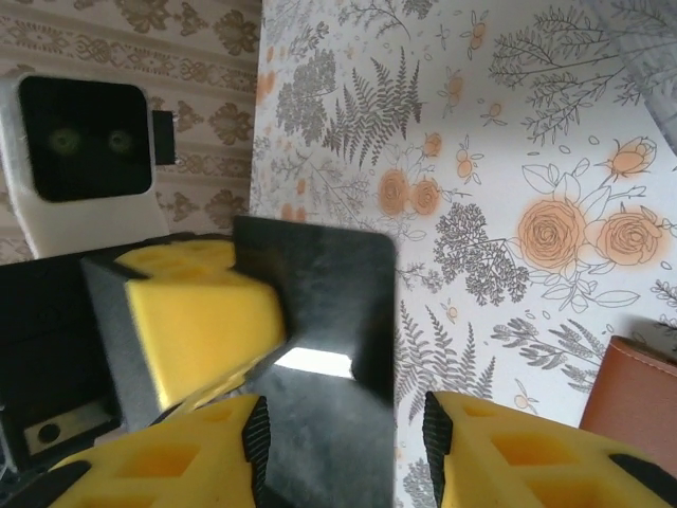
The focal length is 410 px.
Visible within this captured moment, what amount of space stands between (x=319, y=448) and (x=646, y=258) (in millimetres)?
181

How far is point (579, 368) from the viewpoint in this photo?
22.3 cm

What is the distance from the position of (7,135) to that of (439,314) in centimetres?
26.8

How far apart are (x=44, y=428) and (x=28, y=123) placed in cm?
10.1

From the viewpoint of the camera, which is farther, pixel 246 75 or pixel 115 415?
pixel 246 75

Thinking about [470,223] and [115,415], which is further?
[470,223]

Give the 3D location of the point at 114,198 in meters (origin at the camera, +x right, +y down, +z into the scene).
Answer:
(-0.088, -0.021, 0.158)

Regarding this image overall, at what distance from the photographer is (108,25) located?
1.862 ft

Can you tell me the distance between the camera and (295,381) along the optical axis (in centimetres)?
10.9

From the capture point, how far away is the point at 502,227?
0.263 metres

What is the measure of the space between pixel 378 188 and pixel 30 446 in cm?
30.1

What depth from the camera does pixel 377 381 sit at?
0.091 meters

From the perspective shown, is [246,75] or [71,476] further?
[246,75]

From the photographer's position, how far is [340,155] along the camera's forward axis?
0.428 meters

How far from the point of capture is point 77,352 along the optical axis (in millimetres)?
139

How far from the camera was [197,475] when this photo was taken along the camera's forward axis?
59 millimetres

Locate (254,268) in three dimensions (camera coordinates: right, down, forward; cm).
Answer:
(-2.3, 0.4, 11.1)

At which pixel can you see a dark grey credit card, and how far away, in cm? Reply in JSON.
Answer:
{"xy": [329, 286], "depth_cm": 9.4}
